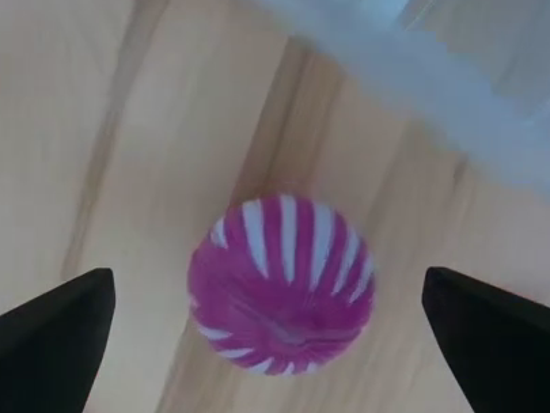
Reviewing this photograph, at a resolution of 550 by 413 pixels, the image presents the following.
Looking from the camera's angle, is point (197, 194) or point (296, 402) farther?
point (296, 402)

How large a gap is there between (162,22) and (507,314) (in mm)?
119

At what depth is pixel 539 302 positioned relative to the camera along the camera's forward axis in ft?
0.590

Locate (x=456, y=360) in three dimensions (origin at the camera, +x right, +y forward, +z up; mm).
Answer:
(39, 97, -33)

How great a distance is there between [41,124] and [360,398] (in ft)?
0.517

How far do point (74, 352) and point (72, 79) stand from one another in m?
0.089

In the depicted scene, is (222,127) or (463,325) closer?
(463,325)

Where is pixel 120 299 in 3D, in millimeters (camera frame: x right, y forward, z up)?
(-56, 154, -34)

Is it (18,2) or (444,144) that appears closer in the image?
(18,2)

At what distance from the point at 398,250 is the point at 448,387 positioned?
6.6 cm

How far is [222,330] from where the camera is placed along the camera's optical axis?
0.128 meters

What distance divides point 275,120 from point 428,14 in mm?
59

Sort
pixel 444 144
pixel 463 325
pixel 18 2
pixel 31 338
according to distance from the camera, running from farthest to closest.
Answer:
pixel 444 144 → pixel 18 2 → pixel 463 325 → pixel 31 338

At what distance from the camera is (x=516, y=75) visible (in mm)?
155

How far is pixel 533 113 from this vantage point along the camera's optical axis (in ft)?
0.524

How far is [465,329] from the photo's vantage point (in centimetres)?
9.4

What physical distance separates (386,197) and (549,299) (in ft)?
0.266

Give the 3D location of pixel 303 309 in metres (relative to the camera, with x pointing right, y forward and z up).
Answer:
(0.008, 0.125, -0.029)

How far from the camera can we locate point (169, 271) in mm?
154

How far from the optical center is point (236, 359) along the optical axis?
0.428ft

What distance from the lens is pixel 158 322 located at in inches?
6.24

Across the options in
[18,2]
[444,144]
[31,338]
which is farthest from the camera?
[444,144]

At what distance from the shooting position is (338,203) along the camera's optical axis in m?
0.157
